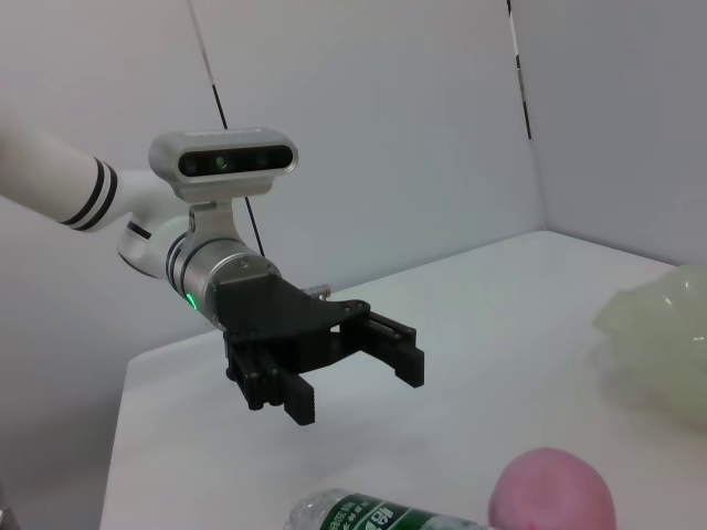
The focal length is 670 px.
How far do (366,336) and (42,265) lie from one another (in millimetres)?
537

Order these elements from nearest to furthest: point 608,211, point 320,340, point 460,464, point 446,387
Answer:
point 320,340, point 460,464, point 446,387, point 608,211

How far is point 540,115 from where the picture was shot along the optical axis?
2.888 ft

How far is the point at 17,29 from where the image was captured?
709mm

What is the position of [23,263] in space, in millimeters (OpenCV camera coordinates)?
(-390, -4, 781)

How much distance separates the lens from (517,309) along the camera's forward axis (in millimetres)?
711

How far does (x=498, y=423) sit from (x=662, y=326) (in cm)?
15.5

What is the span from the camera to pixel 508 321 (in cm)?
68.4

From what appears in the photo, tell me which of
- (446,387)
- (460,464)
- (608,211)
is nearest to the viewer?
(460,464)

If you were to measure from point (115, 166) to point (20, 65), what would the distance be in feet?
0.454

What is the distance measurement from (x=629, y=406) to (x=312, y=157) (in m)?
0.501

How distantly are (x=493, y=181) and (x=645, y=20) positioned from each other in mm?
308

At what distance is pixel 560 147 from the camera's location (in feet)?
2.826

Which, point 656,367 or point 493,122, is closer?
point 656,367

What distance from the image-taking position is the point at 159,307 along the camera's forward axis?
33.13 inches

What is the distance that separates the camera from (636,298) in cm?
54.2

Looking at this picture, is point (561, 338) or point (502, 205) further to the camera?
point (502, 205)

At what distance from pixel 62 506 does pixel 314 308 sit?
646mm

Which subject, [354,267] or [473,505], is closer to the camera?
[473,505]

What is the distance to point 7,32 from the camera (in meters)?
0.707

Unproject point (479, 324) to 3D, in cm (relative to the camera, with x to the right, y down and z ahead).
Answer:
(12.4, 6.0, 69.4)

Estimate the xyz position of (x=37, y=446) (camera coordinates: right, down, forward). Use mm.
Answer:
(-401, 223, 837)

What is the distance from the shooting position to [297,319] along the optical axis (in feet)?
1.295
